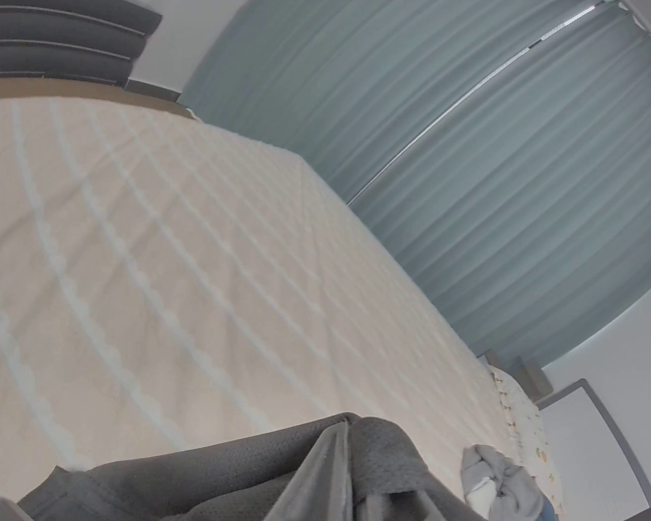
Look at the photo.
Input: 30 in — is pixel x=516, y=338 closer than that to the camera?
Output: Nope
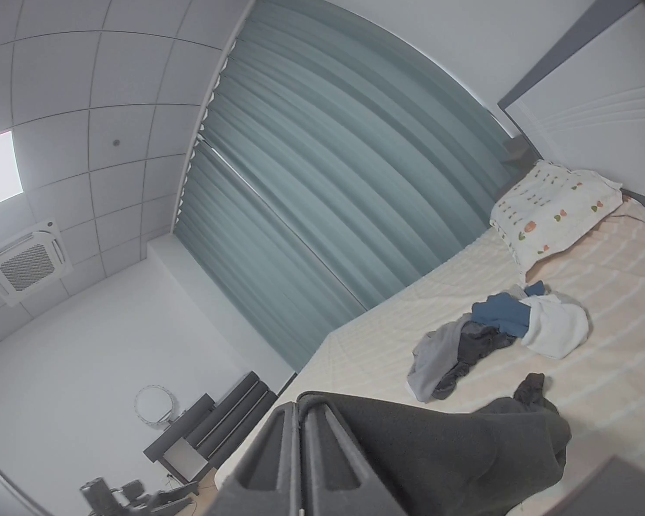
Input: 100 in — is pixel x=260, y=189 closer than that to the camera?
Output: Yep
